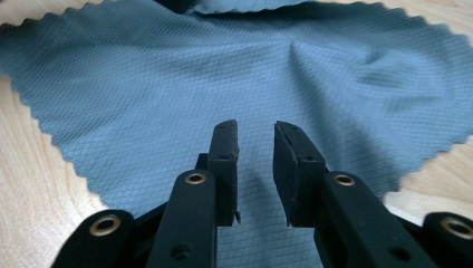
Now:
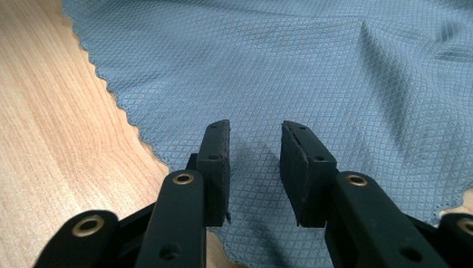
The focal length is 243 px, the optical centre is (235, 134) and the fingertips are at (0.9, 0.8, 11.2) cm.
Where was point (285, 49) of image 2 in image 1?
[221, 78]
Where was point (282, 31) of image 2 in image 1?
[216, 61]
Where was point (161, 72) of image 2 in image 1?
[105, 117]
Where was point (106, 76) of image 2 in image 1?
[50, 130]
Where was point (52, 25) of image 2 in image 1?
out of view
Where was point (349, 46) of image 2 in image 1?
[281, 66]
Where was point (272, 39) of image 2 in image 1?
[208, 70]
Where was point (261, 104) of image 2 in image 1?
[202, 136]
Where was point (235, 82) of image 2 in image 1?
[177, 117]
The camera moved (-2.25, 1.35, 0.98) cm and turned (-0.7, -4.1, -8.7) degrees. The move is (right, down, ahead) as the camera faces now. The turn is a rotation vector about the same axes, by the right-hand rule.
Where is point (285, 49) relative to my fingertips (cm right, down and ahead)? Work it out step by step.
In image 1: (221, 78)
Lens distortion: small
Without the rotation = (221, 78) rotated by (0.7, 4.1, 8.7) degrees = (247, 75)
Disparity in x = 247 - 285 = -38 px
Pixels from centre = 247 - 235 = 12 px
Depth = (focal length * move right - pixels from centre * move ahead) / disparity = (243 * (-2.25) - 12 * 0.98) / (-38) = (-546.75 - 11.76) / (-38) = -558.51 / (-38) = 14.7 cm
Right of the camera = (x - centre x) * depth / focal length = (285 - 235) * 14.7 / 243 = 3.0 cm
Down from the camera = (y - centre y) * depth / focal length = (49 - 134) * 14.7 / 243 = -5.1 cm
From the fingertips = (right, down, depth) - fingertips = (3.0, -5.1, 14.7) - (0.9, 0.8, 11.2) = (2.1, -5.9, 3.5) cm
Between the fingers? no
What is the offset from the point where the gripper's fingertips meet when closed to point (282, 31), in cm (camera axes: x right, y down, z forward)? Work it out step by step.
In image 1: (216, 61)
Lens distortion: small
Without the rotation = (216, 61) rotated by (0.7, 4.1, 8.7) degrees = (245, 57)
Disparity in x = 245 - 282 = -37 px
Pixels from centre = 245 - 235 = 10 px
Depth = (focal length * move right - pixels from centre * move ahead) / disparity = (243 * (-2.25) - 10 * 0.98) / (-37) = (-546.75 - 9.8) / (-37) = -556.55 / (-37) = 15.0 cm
Right of the camera = (x - centre x) * depth / focal length = (282 - 235) * 15.0 / 243 = 2.9 cm
Down from the camera = (y - centre y) * depth / focal length = (31 - 134) * 15.0 / 243 = -6.4 cm
From the fingertips = (right, down, depth) - fingertips = (2.9, -6.4, 15.0) - (0.9, 0.8, 11.2) = (2.0, -7.2, 3.8) cm
Between the fingers? no
